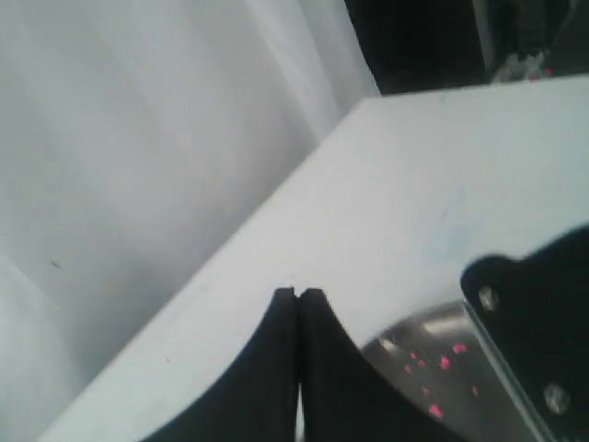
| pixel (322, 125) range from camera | 75 centimeters |
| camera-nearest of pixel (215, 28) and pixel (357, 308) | pixel (357, 308) |
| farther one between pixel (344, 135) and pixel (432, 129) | pixel (344, 135) |
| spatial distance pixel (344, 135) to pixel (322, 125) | 5 centimeters |
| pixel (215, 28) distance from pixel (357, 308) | 39 centimeters |
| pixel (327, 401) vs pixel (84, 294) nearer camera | pixel (327, 401) |
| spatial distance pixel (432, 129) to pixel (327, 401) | 61 centimeters |
